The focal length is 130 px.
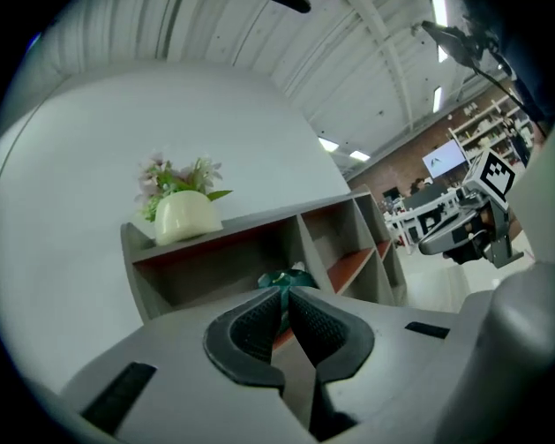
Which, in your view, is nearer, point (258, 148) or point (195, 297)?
point (195, 297)

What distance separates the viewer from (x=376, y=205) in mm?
582

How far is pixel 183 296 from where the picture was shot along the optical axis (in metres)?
0.227

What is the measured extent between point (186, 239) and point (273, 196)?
0.323 m

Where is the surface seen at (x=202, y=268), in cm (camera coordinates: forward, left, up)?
(27.0, 16.9, -10.5)

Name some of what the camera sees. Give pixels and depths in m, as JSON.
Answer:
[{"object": "tissue pack", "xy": [288, 280], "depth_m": 0.239}]

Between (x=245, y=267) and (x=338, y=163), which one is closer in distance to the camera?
(x=245, y=267)

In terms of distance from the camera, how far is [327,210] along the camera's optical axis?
0.490 m

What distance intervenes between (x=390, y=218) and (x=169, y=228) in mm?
2832

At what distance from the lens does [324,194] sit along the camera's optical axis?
59.6cm

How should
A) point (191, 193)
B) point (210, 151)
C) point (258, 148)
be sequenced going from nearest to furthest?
point (191, 193)
point (210, 151)
point (258, 148)

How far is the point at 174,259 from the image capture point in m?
0.201

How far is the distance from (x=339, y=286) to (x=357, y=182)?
193.24 inches

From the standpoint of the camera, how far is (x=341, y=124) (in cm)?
206.9

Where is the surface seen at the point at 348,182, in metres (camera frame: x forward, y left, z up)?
(4.362, -2.580, 1.444)

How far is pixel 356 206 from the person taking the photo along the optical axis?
1.491 ft

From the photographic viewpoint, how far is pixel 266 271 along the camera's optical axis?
34.2 centimetres

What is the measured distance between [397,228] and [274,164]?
3.356 meters
